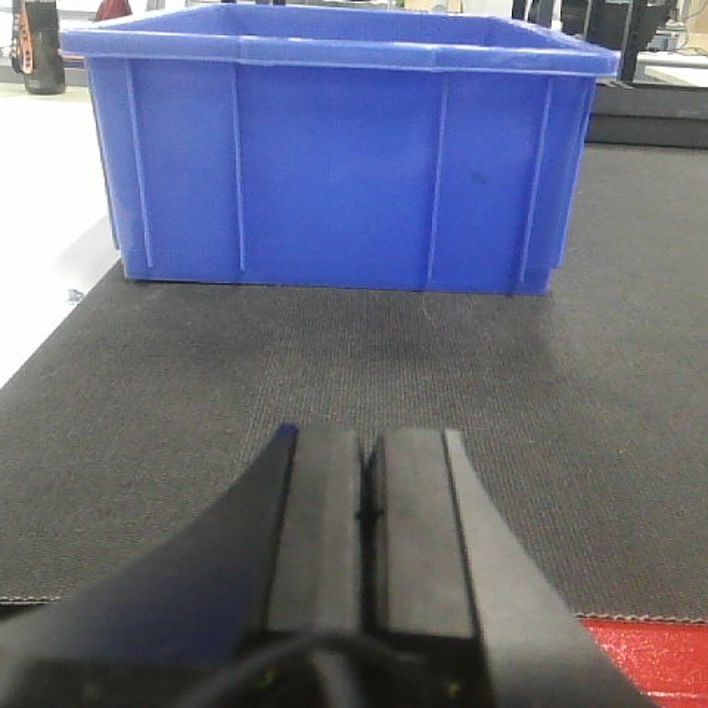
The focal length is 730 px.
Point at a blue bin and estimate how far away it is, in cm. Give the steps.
Position in the image: (341, 148)
Edge pixels: (98, 139), (580, 156)
Size in pixels = sqrt((580 - 98)^2 + (156 - 139)^2) = 482 px
Real size ≈ 32.1 cm
Distance from the camera = focal length * real size / size in pixels = 730 * 32.1 / 482 = 48.6 cm
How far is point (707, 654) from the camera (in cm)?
24.7
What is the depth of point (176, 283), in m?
0.53
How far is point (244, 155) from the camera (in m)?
0.48
